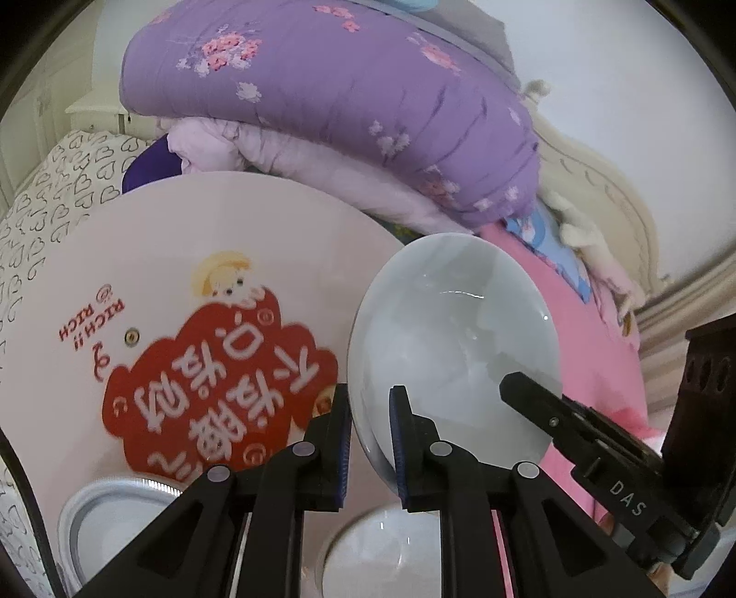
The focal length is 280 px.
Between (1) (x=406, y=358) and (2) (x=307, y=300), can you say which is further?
(2) (x=307, y=300)

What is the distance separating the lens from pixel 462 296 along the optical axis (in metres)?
0.17

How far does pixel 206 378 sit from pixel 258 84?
0.54 meters

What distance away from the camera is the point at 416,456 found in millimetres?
79

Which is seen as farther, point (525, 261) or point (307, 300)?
point (525, 261)

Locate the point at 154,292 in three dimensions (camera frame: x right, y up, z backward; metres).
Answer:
(-0.238, 0.027, -0.262)

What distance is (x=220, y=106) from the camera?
0.45m

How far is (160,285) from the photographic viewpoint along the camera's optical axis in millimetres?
268

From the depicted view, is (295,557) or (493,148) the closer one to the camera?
(295,557)

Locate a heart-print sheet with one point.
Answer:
(55, 193)

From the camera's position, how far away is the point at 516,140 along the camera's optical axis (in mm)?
527

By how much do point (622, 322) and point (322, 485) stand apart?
213.3 cm

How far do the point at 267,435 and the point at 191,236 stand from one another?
25.3 cm

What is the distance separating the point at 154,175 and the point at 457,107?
0.70m

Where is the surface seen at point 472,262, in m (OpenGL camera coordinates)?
(0.060, 0.032, -0.161)

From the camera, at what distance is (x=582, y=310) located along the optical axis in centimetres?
109.5

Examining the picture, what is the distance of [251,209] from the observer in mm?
362

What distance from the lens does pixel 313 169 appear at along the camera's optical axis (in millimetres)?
668
